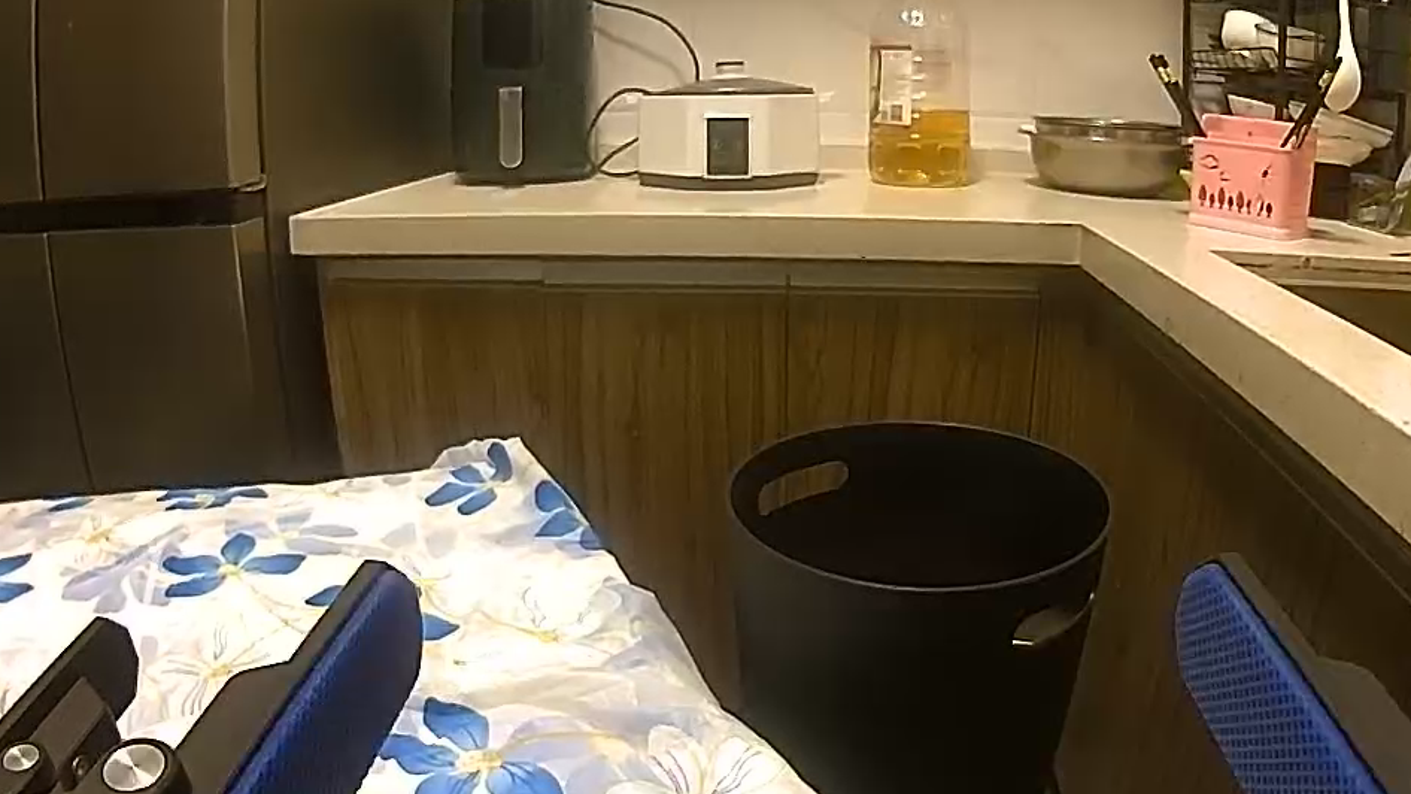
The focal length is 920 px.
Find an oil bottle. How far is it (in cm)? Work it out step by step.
Pixel: (921, 27)
Edge pixels: (868, 73), (967, 73)
Size in pixels = 967 - 868 = 99 px
Real size: about 15.2 cm
Depth = focal length * real size / size in pixels = 920 * 15.2 / 99 = 141.3 cm
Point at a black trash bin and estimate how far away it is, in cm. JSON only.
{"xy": [962, 652], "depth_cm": 43.0}
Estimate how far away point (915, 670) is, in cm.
43.2
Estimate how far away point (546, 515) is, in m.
0.653
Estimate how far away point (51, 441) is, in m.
1.032
